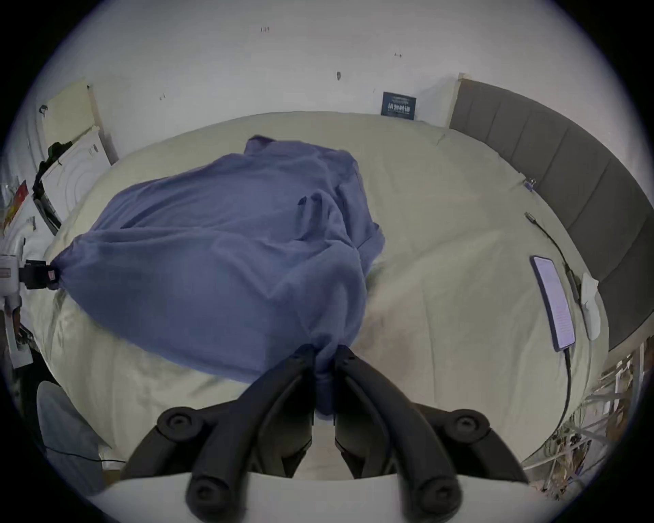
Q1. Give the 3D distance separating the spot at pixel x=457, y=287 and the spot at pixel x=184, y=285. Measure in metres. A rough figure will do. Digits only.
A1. 0.28

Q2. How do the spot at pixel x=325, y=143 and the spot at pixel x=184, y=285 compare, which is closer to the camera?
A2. spot at pixel x=184, y=285

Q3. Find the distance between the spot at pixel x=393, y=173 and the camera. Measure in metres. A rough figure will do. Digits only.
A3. 0.30

